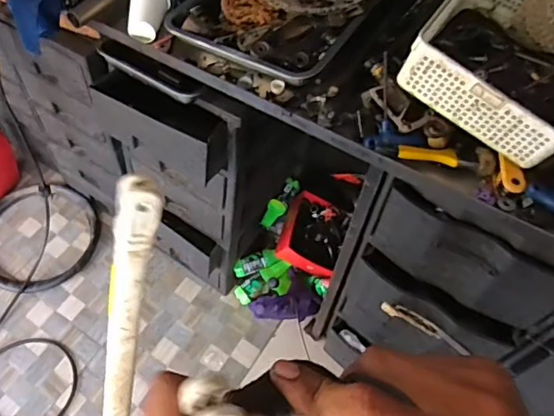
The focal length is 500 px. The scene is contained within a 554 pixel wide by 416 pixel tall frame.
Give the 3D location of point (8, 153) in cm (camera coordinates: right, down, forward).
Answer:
(-90.7, -18.5, 159.1)

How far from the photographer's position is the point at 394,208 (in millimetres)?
870

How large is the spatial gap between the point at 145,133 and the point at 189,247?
1.372ft

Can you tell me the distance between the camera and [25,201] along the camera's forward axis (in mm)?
1641

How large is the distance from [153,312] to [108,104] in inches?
27.84

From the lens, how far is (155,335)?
4.760 ft

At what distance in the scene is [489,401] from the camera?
0.23 m

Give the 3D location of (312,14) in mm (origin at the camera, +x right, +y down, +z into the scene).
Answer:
(52, -306, 811)

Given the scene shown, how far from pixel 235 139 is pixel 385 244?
1.139ft

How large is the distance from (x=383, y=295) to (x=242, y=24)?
56.3 cm

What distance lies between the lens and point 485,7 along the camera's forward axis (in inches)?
36.51

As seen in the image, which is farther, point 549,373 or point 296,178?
point 296,178

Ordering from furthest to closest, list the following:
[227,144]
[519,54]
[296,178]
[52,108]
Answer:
1. [296,178]
2. [52,108]
3. [227,144]
4. [519,54]

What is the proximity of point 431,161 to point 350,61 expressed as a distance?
0.772ft

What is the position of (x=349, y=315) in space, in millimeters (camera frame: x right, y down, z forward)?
(171, 264, 1263)

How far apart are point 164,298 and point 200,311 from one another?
0.12m

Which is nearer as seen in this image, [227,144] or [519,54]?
[519,54]

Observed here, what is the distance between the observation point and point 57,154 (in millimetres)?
1500

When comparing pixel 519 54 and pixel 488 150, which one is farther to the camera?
pixel 519 54

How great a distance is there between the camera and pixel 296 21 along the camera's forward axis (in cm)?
79.4

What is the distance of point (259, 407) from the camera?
0.756 ft

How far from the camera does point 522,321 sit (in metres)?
0.90

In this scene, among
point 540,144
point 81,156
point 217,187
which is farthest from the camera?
point 81,156
